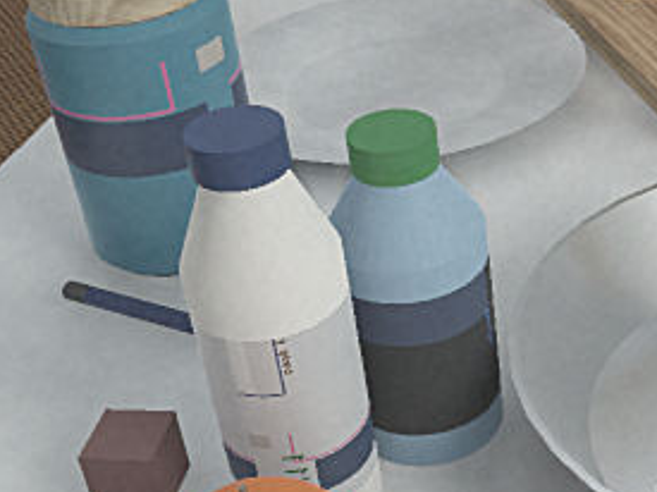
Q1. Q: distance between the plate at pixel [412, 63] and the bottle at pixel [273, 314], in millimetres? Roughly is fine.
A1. 377 millimetres.

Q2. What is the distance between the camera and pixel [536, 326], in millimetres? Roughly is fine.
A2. 493 millimetres.

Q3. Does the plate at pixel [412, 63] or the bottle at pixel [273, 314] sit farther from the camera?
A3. The plate.

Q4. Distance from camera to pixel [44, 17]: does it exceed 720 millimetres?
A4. No.

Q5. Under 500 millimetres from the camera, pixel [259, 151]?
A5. Yes.

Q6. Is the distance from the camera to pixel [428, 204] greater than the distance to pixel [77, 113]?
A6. No.

